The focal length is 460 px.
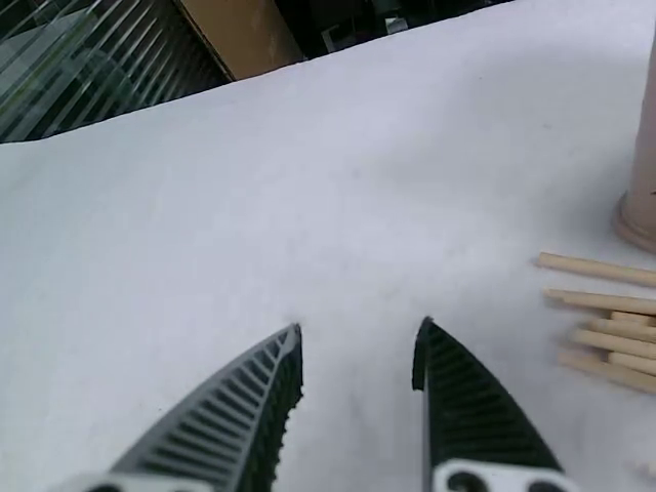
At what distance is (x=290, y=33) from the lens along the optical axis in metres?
1.261

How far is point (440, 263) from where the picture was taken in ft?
0.727

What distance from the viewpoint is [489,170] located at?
9.62 inches

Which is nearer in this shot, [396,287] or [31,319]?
[396,287]

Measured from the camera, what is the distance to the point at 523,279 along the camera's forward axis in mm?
200

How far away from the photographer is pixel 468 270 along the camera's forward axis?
0.700ft

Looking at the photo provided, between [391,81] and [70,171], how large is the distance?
1.036 feet

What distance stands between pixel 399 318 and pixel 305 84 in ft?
0.759

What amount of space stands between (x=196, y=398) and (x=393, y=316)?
0.130 meters

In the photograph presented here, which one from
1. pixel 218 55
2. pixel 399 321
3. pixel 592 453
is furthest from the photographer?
pixel 218 55

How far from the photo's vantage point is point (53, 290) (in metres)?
0.334

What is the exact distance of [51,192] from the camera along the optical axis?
0.436 m

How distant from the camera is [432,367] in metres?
0.106

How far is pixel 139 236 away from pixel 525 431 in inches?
11.93

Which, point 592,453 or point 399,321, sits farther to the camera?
point 399,321

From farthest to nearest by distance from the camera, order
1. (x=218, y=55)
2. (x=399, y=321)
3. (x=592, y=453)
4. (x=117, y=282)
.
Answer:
(x=218, y=55) → (x=117, y=282) → (x=399, y=321) → (x=592, y=453)

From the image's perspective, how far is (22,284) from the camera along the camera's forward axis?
35.6cm

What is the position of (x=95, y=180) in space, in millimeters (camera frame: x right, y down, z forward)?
(-204, -58, 411)

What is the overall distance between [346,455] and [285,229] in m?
0.137

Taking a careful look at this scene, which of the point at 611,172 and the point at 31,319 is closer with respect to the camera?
the point at 611,172

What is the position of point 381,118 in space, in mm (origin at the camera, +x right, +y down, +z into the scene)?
(37, -85, 308)

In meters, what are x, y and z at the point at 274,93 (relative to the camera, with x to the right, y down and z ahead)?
(-0.043, -0.125, 0.380)

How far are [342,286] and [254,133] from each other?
0.172 metres
